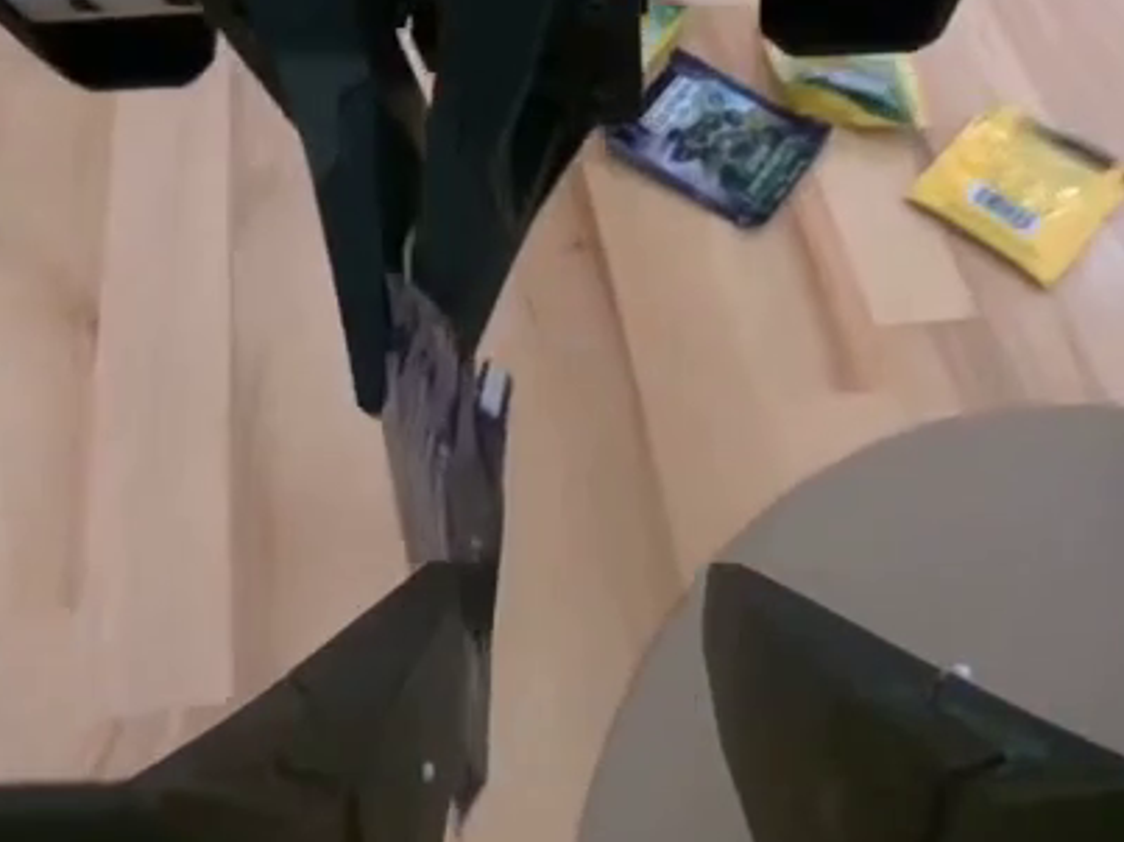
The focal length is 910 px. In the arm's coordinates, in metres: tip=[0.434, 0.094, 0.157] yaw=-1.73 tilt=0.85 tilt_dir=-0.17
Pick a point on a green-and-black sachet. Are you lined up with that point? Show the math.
Green-and-black sachet: pixel (715, 129)
Spot straight below the gripper: (534, 789)
Gap right in the image ≈ 0.075 m
Gap up in the image ≈ 0.252 m
Image right, in the arm's axes = (cos(yaw), sin(yaw)) = (cos(-1.73), sin(-1.73)) = (-0.159, -0.987)
Image up, in the arm's axes = (-sin(yaw), cos(yaw)) = (0.987, -0.159)
Move = gap right × image right + gap up × image up = 0.075 × (-0.159, -0.987) + 0.252 × (0.987, -0.159) = (0.237, -0.114) m
New position = tip + move = (0.434, 0.094) + (0.237, -0.114) = (0.671, -0.020) m
Length of the move = √(0.237² + (-0.114)²) = 0.263 m
Lined up (within 0.02 m)? 0.263 ≥ 0.02, so no
